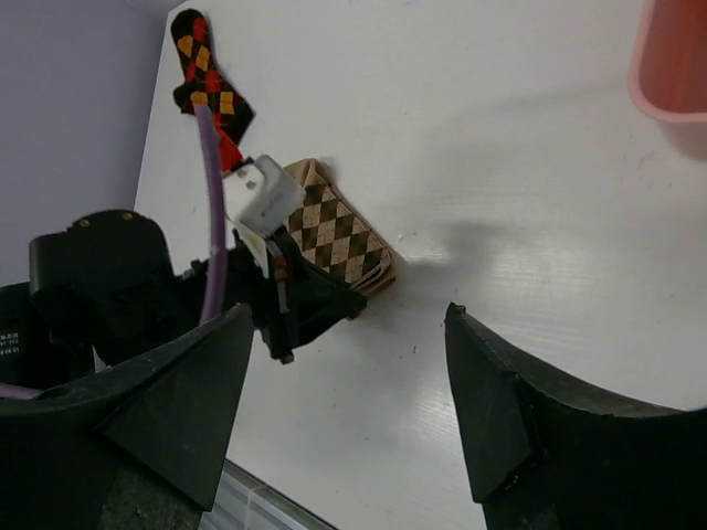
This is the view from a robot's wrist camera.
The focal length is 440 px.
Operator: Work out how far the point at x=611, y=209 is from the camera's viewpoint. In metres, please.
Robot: 0.295 metres.
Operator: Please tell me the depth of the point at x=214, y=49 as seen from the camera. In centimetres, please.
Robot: 68.5 centimetres.
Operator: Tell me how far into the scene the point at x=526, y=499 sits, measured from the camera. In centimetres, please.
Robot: 7.4 centimetres.
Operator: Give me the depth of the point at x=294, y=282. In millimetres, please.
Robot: 331 millimetres.
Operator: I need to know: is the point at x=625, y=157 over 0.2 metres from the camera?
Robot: Yes.
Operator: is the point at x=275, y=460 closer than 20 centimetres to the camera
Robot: No.
